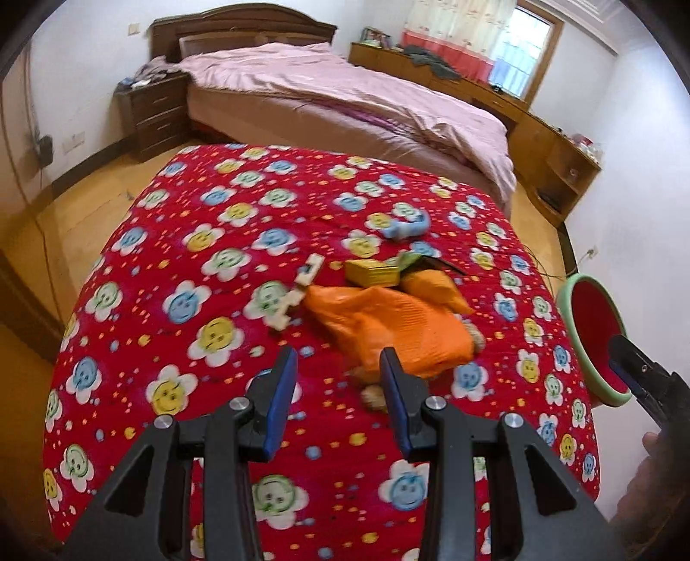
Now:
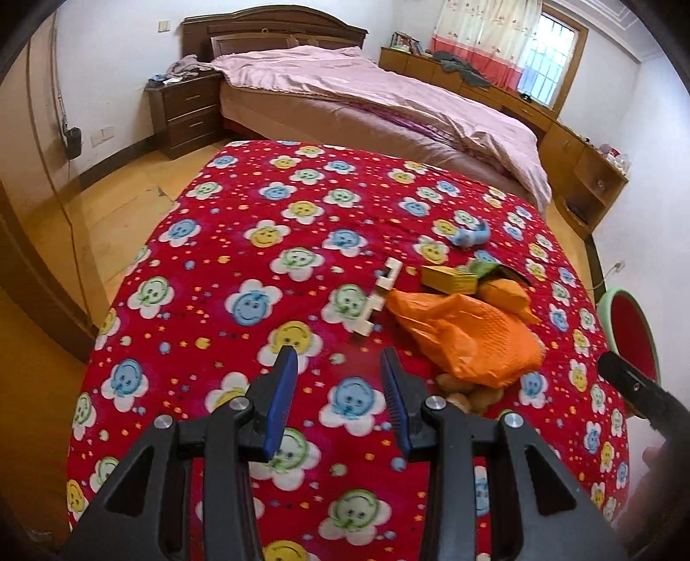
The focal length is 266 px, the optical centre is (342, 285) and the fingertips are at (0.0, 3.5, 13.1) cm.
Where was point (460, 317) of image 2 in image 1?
[378, 309]
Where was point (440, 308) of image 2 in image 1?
[357, 301]
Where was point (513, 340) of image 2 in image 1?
[431, 332]
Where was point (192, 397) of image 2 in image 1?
[135, 388]
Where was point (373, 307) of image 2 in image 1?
[289, 302]
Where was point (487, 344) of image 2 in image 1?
[404, 336]
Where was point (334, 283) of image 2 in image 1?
[257, 281]
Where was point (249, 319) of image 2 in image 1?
[181, 317]
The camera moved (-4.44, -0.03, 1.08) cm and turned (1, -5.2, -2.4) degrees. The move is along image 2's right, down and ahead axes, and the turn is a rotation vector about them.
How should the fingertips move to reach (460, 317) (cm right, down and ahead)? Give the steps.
Same point in image 1: (378, 309)
Lens distortion: too large to triangulate
Depth by eye ≈ 18.0 cm
Right of the camera ≈ 8.7 cm
Down from the camera ≈ 2.3 cm
From the fingertips = (right, down, depth) - fingertips = (8.7, 2.3, 18.0) - (0.0, 3.5, 13.1) = (8.7, -1.2, 4.9) cm
Is that point where the fingertips would close? no
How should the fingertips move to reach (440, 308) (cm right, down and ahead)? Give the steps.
Same point in image 1: (357, 301)
Lens distortion: too large to triangulate
Depth by eye ≈ 18.3 cm
Right of the camera ≈ 7.1 cm
Down from the camera ≈ 1.7 cm
From the fingertips = (right, down, depth) - fingertips = (7.1, 1.7, 18.3) - (0.0, 3.5, 13.1) = (7.1, -1.8, 5.2) cm
Is that point where the fingertips would close? no
